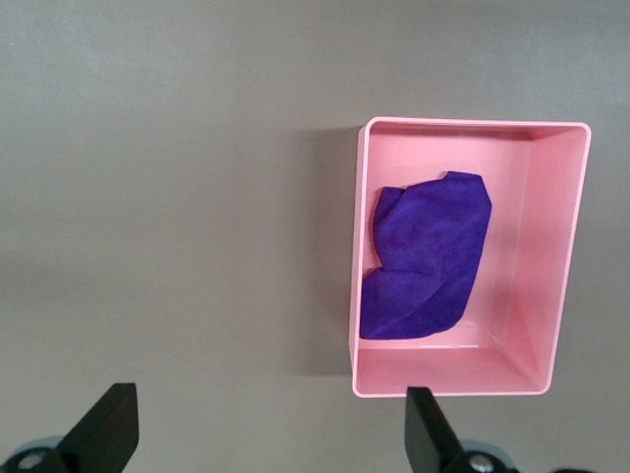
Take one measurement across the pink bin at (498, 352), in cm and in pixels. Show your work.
Actual size ≈ 24.7 cm
Edges: (354, 254), (567, 264)
Size in the image = √((567 − 354)² + (264 − 254)²) = 213 px
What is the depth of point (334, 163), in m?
0.57
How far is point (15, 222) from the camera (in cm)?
56.7
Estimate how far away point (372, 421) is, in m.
0.66
